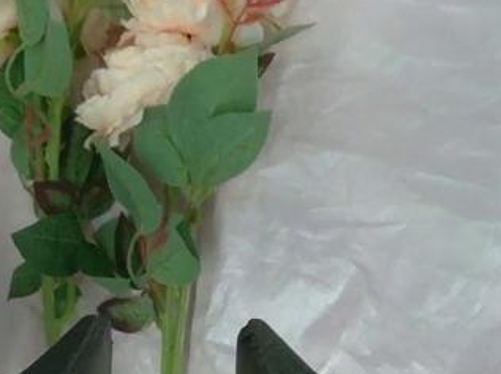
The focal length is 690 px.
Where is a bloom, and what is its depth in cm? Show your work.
Position in the image: (147, 65)
Edges: (90, 128), (176, 35)
Span in the image = sqrt((176 - 90)**2 + (128 - 35)**2) = 127 px
Physical span ~ 5.4 cm
Depth = focal length * physical span / span in the image = 690 * 5.4 / 127 = 29.3 cm
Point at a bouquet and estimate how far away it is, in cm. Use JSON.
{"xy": [128, 29], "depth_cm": 30.2}
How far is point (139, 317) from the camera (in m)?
0.339
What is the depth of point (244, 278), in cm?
33.0
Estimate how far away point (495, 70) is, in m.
0.304
